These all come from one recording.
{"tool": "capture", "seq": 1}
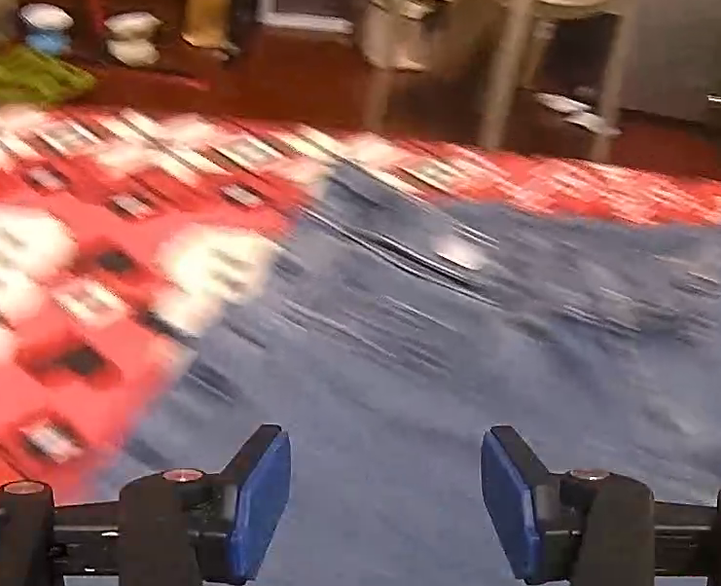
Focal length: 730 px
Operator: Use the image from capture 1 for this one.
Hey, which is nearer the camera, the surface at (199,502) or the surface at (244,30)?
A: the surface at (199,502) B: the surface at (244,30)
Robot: A: the surface at (199,502)
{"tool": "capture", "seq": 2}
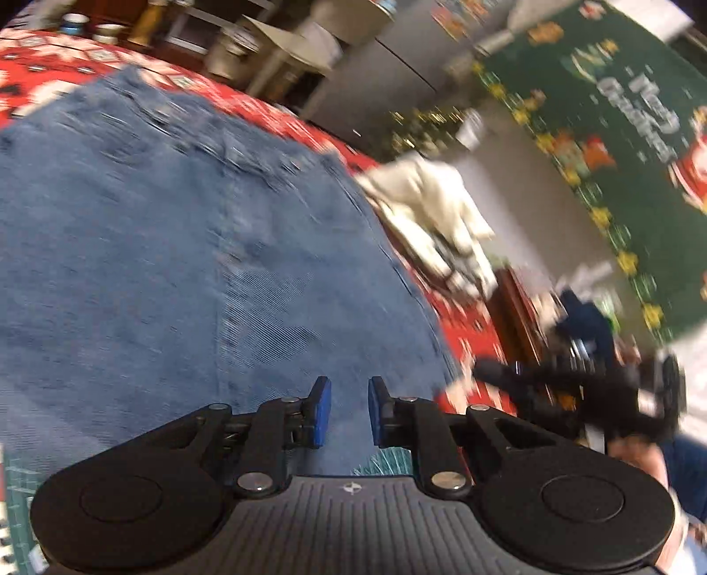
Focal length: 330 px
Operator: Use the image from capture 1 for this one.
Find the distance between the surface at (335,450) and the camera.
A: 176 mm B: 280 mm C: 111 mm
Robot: B: 280 mm
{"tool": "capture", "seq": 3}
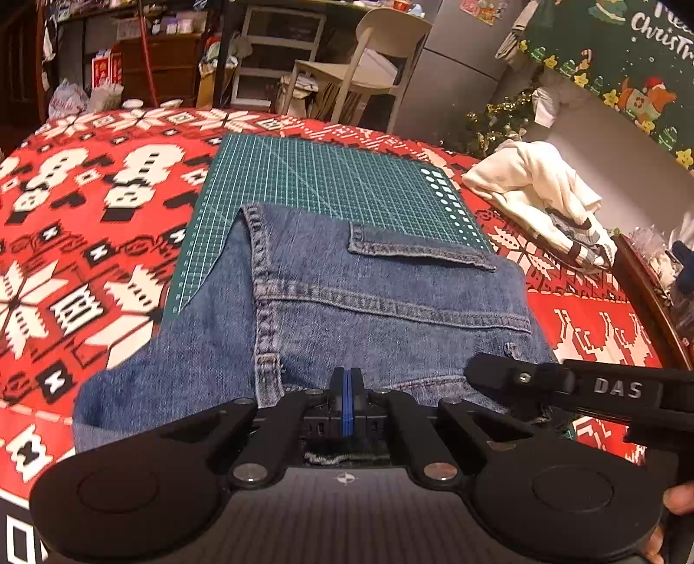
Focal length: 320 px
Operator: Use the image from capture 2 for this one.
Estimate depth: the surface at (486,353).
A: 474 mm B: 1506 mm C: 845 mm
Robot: A: 474 mm
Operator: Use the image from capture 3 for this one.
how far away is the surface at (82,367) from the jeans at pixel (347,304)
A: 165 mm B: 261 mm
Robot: A: 165 mm
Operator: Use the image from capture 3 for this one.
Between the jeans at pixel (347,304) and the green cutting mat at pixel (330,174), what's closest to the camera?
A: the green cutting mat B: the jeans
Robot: B: the jeans
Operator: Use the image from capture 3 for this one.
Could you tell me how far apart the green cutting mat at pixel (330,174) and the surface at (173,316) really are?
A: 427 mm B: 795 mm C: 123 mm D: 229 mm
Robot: D: 229 mm
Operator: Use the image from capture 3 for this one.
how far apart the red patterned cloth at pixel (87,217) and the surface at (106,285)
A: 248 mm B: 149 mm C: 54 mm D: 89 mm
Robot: D: 89 mm
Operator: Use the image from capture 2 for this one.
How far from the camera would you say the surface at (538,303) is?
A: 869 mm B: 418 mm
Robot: A: 869 mm
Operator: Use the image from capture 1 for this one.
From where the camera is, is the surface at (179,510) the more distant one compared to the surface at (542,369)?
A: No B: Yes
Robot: A: No
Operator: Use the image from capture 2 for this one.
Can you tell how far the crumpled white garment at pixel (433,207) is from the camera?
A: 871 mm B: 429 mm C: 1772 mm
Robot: B: 429 mm
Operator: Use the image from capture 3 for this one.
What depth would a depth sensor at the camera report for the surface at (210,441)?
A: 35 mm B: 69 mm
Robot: B: 69 mm
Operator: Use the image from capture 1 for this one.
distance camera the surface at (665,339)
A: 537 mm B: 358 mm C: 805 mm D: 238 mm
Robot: B: 358 mm
